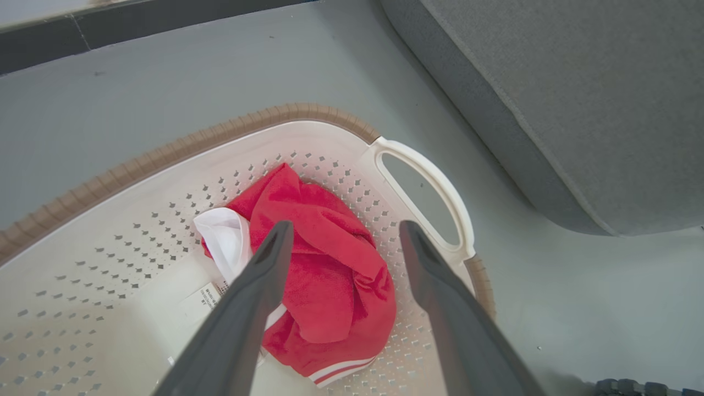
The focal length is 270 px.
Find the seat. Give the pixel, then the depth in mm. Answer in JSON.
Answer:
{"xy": [577, 82], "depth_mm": 280}

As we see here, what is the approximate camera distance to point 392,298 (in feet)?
0.718

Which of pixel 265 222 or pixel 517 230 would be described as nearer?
pixel 265 222

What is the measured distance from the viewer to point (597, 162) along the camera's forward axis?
0.991ft

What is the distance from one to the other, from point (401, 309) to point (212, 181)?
19.0 cm

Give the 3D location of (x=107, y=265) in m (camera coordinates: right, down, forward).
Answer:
(-0.159, 0.049, 0.168)

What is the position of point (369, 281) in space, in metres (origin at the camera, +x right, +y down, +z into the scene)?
(0.013, 0.070, 0.206)

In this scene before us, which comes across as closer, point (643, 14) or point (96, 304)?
point (96, 304)

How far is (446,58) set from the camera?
1.244 feet

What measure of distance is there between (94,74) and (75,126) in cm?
6.4

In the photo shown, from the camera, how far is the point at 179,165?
0.147m

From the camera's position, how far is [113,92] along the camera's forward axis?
269mm

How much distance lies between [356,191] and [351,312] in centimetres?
9.6

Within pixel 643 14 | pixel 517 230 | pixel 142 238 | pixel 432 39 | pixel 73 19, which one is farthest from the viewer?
pixel 517 230

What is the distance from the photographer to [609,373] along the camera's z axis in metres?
0.407

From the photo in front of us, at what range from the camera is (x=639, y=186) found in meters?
0.283

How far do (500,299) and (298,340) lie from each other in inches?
12.77

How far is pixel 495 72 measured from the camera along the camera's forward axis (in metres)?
0.333
